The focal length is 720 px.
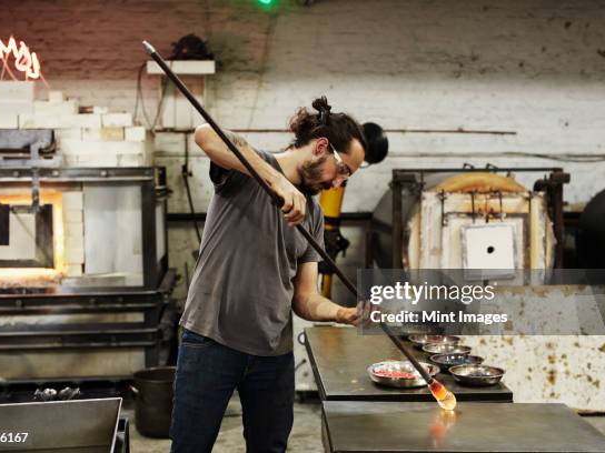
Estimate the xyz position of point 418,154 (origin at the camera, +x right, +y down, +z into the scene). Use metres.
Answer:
(1.03, -0.64, 6.44)

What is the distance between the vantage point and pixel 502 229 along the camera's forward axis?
5052mm

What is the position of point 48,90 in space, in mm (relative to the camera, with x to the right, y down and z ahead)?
(-2158, -1157, 6125)

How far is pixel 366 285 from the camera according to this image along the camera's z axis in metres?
6.12

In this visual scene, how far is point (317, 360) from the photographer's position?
10.3ft

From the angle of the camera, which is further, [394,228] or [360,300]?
[394,228]

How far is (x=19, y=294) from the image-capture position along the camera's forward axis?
16.5ft

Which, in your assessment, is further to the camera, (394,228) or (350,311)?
(394,228)

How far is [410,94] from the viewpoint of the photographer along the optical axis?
21.1ft

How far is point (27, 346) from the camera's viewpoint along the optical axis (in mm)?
5064

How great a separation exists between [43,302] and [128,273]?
613mm

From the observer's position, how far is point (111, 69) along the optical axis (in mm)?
6216

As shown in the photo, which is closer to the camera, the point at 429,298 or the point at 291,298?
the point at 291,298

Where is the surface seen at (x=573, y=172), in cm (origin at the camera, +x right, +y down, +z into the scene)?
(244, -49, 653)

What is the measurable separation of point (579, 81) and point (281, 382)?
5036 millimetres

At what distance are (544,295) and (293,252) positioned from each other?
3.08 meters

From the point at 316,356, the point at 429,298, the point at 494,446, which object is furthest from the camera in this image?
the point at 429,298

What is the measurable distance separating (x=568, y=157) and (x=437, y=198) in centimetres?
210

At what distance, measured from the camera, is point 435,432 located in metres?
2.12

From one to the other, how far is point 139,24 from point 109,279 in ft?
7.74

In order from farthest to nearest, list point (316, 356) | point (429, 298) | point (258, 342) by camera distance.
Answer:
1. point (429, 298)
2. point (316, 356)
3. point (258, 342)

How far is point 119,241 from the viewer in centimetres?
514

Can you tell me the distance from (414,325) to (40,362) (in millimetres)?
2646
